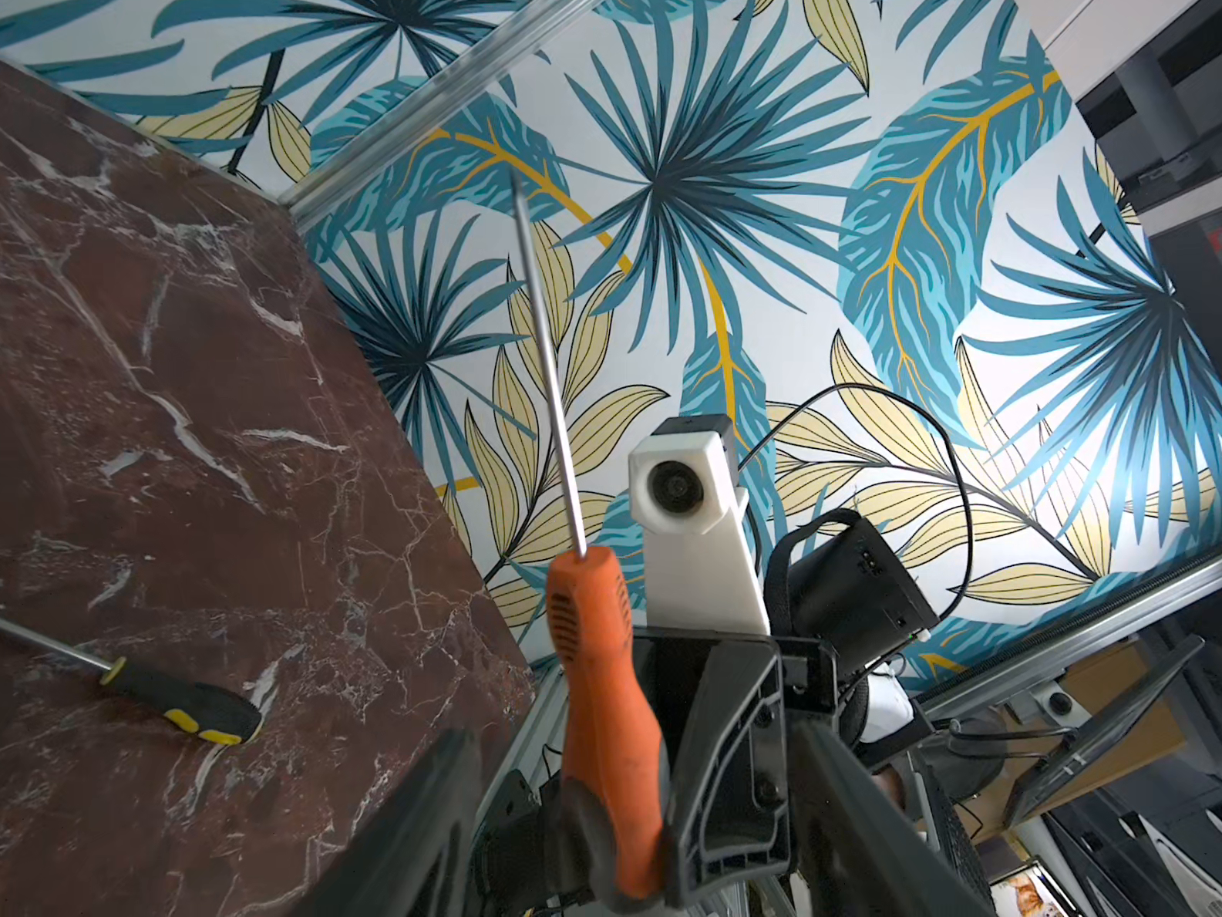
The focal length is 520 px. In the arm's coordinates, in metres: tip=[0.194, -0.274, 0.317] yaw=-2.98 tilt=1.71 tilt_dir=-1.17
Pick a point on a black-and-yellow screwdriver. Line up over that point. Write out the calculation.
Black-and-yellow screwdriver: at (172, 699)
Spot straight below the gripper: below the image
Gap right in the image ≈ -0.036 m
Gap up in the image ≈ 0.177 m
Image right, in the arm's axes = (cos(yaw), sin(yaw)) = (cos(-2.98), sin(-2.98)) = (-0.987, -0.161)
Image up, in the arm's axes = (-sin(yaw), cos(yaw)) = (0.161, -0.987)
Move = gap right × image right + gap up × image up = -0.036 × (-0.987, -0.161) + 0.177 × (0.161, -0.987) = (0.064, -0.169) m
Target = tip + move = (0.194, -0.274) + (0.064, -0.169) = (0.258, -0.443) m
Distance to move = √(0.064² + (-0.169)²) = 0.181 m
Lined up already (within 0.02 m)? 0.181 ≥ 0.02, so no
